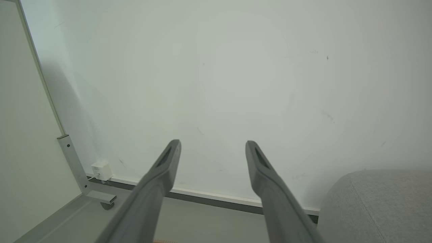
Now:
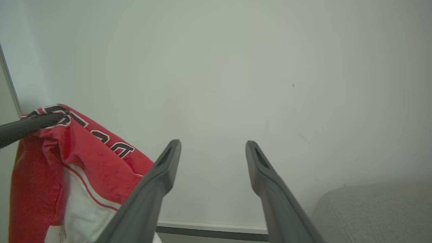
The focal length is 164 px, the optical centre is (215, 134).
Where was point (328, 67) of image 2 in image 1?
[371, 38]
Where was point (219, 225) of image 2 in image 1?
[231, 196]
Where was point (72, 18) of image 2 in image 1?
out of view
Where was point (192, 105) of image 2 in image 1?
[214, 74]
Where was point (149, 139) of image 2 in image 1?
[168, 109]
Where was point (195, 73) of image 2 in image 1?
[220, 38]
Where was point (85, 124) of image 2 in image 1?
moved
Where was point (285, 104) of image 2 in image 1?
[316, 78]
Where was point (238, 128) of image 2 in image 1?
[260, 102]
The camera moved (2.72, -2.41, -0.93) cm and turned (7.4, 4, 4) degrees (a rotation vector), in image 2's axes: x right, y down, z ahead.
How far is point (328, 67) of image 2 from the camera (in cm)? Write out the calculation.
Same point in image 1: (371, 38)
Lens distortion: too large to triangulate
Estimated depth ≈ 44.7 cm
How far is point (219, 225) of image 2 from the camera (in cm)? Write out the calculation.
Same point in image 1: (231, 196)
Lens distortion: small
Corrected for the turn = (231, 196) rotated by (-7.4, -4, -4) degrees = (225, 220)
Disparity in x = 225 − 219 = 6 px, too small to triangulate
Estimated depth ≈ 69.3 cm
